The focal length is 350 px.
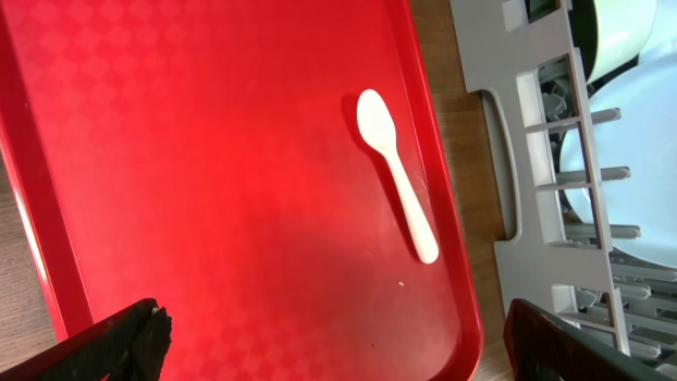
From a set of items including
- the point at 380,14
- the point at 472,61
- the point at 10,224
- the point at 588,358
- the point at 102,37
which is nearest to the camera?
the point at 588,358

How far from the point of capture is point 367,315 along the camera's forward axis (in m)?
0.293

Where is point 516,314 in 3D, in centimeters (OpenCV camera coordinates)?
(4.5, 3.2, 9.0)

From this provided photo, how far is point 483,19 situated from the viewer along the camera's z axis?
325mm

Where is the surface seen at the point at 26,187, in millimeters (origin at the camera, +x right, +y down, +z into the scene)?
(-175, -2, 195)

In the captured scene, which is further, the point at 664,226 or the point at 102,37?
the point at 664,226

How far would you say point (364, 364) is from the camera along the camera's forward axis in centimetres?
28.9

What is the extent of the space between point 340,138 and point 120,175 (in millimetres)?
160

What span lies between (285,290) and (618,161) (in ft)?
1.097

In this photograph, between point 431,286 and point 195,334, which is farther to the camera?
point 431,286

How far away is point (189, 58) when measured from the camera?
0.809ft

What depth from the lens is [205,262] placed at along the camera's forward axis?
24.4cm

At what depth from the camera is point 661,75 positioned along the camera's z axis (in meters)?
0.312

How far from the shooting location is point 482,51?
0.332m

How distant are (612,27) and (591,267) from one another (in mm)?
183

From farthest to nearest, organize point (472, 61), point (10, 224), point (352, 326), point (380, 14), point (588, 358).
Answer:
point (472, 61)
point (380, 14)
point (352, 326)
point (10, 224)
point (588, 358)

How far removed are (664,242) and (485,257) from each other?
5.99 inches

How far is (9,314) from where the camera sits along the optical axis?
0.659 feet

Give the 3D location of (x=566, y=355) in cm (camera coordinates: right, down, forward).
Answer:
(4.6, 3.3, 7.0)

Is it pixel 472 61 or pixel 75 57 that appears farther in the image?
pixel 472 61

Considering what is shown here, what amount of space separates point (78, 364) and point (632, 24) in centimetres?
37.6

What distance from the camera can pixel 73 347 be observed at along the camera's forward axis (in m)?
0.066

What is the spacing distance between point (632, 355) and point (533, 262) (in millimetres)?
142
